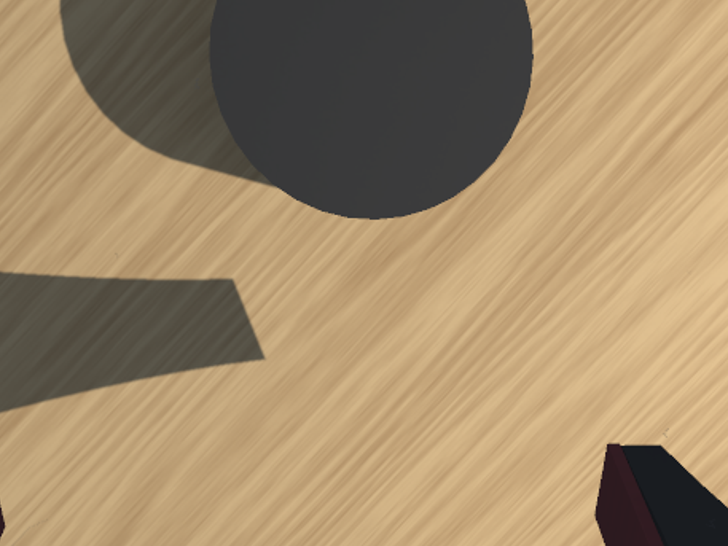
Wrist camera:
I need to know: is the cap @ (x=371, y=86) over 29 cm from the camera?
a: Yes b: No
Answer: b
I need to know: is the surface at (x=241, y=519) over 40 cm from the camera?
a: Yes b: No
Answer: b
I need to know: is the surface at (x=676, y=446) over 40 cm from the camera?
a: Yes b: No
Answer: b
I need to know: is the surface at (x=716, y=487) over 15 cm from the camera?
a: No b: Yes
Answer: b
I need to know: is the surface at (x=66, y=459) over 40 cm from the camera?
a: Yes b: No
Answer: b
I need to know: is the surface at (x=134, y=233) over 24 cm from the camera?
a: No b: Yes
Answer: a
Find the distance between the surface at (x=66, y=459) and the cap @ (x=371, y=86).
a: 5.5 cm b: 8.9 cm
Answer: b
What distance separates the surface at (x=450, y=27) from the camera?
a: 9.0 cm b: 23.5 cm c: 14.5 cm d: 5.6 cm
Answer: c
